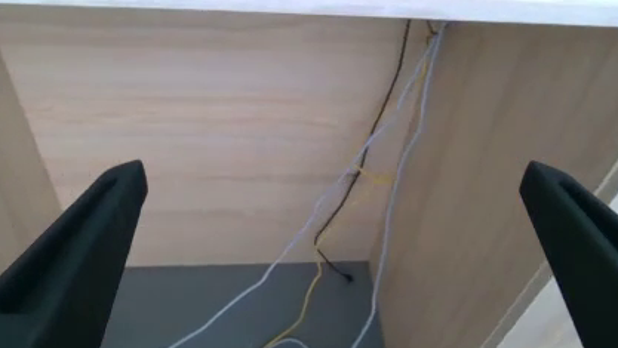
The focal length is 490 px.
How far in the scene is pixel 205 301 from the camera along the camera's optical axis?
3.677 ft

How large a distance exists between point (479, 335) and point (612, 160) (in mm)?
337

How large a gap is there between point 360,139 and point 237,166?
253 millimetres

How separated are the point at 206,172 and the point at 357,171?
312 mm

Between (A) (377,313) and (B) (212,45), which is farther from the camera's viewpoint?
(A) (377,313)

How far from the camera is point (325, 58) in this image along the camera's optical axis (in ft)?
2.76

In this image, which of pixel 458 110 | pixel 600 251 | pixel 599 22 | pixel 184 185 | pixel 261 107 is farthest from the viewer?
pixel 184 185

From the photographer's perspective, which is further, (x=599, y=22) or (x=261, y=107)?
(x=261, y=107)

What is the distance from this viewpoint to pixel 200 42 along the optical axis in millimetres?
799

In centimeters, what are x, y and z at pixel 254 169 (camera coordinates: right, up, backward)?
(-11.4, 0.7, -100.1)

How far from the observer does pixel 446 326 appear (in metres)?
0.79

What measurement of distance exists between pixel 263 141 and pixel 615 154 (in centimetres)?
62.6

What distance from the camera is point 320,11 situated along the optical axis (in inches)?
11.92

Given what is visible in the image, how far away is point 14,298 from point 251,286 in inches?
43.54

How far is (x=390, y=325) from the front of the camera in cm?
107.0

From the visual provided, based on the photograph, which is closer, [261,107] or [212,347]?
[261,107]

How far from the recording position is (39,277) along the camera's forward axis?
0.09 meters

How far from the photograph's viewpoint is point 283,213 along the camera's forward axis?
1105 mm

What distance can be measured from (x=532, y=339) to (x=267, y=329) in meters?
0.61

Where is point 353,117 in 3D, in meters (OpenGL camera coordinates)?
(0.082, 0.104, -0.934)

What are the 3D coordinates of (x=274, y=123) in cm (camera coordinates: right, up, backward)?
(-6.6, 9.3, -92.7)

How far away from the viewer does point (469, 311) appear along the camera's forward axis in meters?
0.72

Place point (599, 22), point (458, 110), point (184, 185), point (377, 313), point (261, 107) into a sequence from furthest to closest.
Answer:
point (377, 313) > point (184, 185) > point (261, 107) > point (458, 110) > point (599, 22)
